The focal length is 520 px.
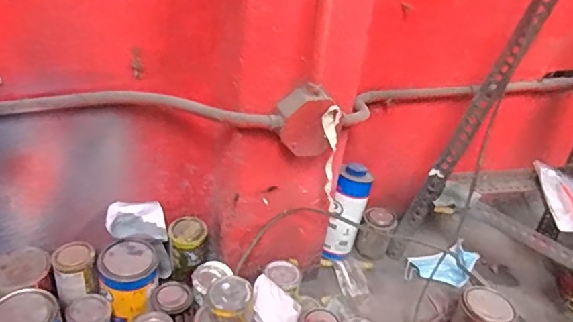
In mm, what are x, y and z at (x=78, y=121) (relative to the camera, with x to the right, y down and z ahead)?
(-330, -62, 823)

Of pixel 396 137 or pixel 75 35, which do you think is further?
pixel 396 137

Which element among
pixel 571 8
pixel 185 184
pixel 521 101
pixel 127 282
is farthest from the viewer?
pixel 521 101

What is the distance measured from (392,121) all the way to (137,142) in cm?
54.7

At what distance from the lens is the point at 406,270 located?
1133 mm

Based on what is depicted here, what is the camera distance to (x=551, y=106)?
4.095 ft

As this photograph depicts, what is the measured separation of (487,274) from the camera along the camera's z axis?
115.9cm

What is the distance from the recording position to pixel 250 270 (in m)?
0.970

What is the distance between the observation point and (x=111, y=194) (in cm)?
92.6

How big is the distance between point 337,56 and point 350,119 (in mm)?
113

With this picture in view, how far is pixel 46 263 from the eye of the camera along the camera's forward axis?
0.872 meters

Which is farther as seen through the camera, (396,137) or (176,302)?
(396,137)

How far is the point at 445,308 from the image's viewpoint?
40.45 inches

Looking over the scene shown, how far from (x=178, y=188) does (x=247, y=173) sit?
17.3 cm

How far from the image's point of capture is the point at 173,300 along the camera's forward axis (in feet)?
2.965

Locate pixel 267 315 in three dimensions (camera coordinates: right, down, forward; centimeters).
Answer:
(-3.1, 25.4, 85.1)

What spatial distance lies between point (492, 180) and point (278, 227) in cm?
50.3

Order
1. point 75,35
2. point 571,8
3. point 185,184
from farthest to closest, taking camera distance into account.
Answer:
point 571,8 > point 185,184 > point 75,35

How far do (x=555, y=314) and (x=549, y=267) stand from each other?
0.440 feet

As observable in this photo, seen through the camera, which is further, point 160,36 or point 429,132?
point 429,132

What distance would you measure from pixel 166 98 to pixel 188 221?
0.265 metres

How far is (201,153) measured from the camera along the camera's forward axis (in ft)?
3.133

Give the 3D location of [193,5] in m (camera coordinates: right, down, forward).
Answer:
(-0.148, -0.247, 0.825)
